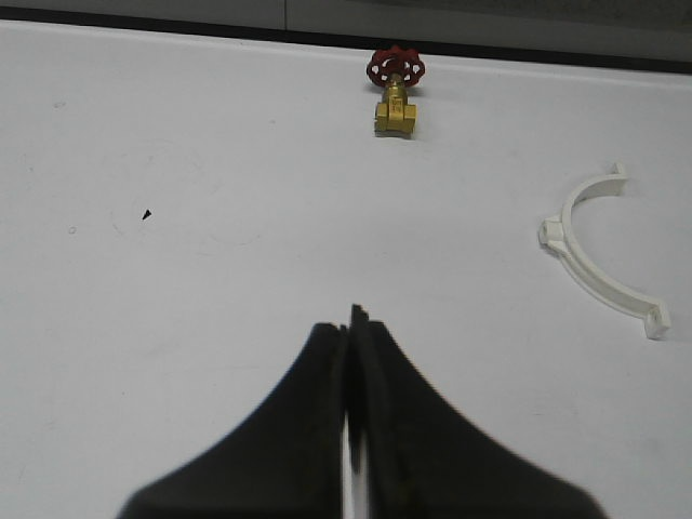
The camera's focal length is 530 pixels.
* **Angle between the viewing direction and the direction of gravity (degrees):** 34 deg
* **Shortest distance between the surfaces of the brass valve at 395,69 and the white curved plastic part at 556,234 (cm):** 13.3 cm
